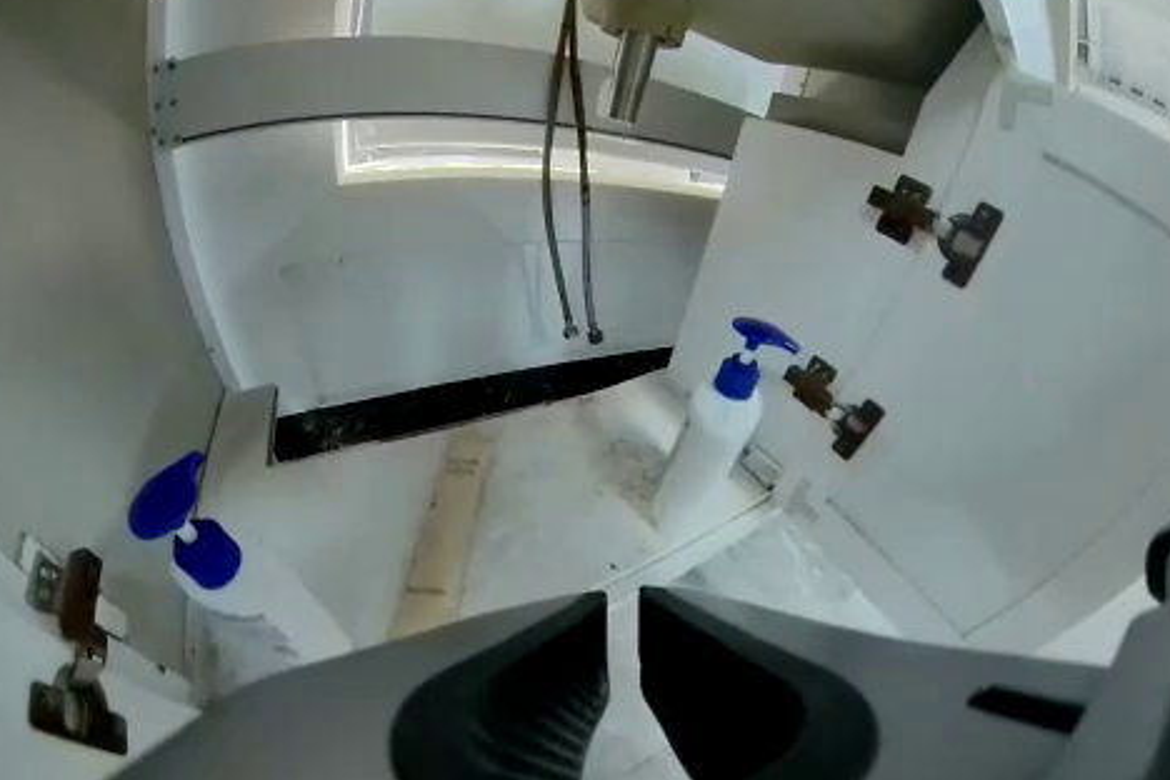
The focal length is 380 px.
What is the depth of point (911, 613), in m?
0.281
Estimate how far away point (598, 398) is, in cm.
46.7
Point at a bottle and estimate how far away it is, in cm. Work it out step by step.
Location: (726, 408)
Opposite edges: (687, 412), (744, 443)
Span in the image = √((744 - 687)² + (443 - 412)²) = 65 px
Physical span ≈ 4.6 cm
Distance = focal length × physical span / span in the image = 380 × 4.6 / 65 = 26.9 cm
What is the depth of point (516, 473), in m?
0.357
